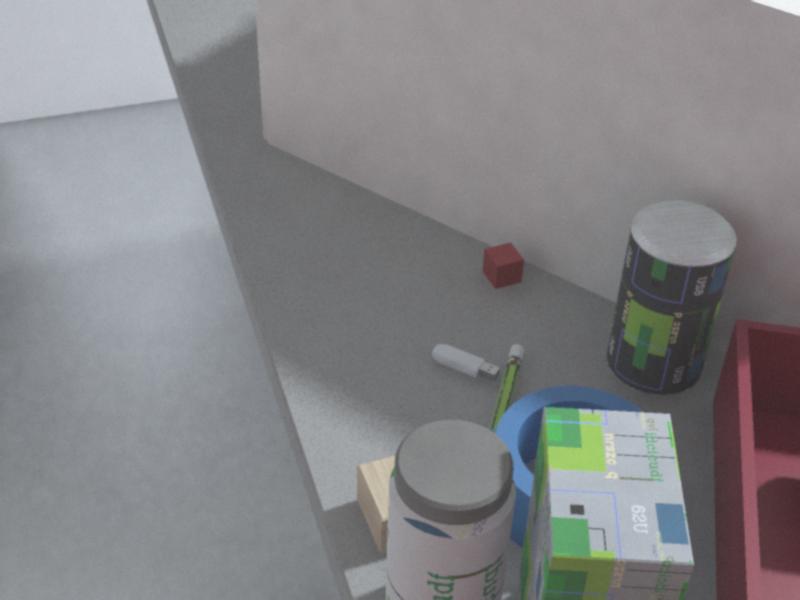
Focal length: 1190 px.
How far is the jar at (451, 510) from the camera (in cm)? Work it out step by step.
Physical size ~ 6.2 cm
Opposite edges: (388, 509), (512, 512)
Apparent size = sqrt((512 - 388)**2 + (512 - 509)**2) = 124 px
Depth = focal length * physical size / apparent size = 1190 * 6.2 / 124 = 59.5 cm
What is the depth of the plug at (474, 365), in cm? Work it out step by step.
Physical size ~ 4.9 cm
Opposite edges: (433, 349), (498, 375)
Apparent size = sqrt((498 - 433)**2 + (375 - 349)**2) = 70 px
Depth = focal length * physical size / apparent size = 1190 * 4.9 / 70 = 83.3 cm
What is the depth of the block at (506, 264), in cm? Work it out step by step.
Physical size ~ 3.3 cm
Opposite edges: (482, 270), (523, 260)
Apparent size = sqrt((523 - 482)**2 + (270 - 260)**2) = 42 px
Depth = focal length * physical size / apparent size = 1190 * 3.3 / 42 = 93.5 cm
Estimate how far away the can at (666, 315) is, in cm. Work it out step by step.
Physical size ~ 13.2 cm
Opposite edges: (651, 394), (689, 202)
Apparent size = sqrt((689 - 651)**2 + (394 - 202)**2) = 196 px
Depth = focal length * physical size / apparent size = 1190 * 13.2 / 196 = 80.1 cm
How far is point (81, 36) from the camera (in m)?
2.338
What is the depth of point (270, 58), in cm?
97.1
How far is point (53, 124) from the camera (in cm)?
241.1
